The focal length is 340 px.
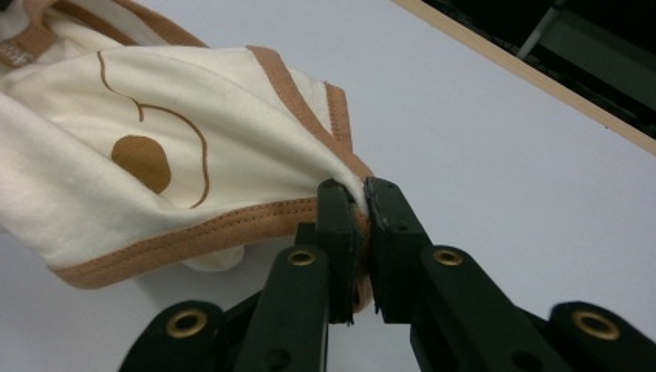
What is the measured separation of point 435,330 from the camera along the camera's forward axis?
0.069m

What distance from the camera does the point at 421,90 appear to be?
0.296m

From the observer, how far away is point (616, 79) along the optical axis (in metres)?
1.285

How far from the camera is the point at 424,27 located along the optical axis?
0.377m

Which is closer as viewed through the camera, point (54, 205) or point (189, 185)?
point (54, 205)

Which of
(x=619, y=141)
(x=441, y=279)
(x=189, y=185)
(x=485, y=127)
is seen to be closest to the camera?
(x=441, y=279)

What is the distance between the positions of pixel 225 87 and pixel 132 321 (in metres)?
0.106

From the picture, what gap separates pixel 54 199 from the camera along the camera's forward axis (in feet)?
0.331

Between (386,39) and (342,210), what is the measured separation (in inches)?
11.92

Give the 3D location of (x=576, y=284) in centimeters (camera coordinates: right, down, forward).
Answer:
(15.3, 6.1, 20.6)

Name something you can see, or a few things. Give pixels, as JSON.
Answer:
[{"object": "garment", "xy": [116, 148]}]

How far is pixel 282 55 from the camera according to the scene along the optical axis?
28.7cm

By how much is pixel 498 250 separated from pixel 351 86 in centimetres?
16.6

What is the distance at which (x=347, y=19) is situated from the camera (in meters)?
0.353

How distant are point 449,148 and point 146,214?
216 millimetres

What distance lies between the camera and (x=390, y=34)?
0.349 metres

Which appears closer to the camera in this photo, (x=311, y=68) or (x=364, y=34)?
(x=311, y=68)

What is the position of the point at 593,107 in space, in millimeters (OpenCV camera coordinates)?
(284, -83, 357)
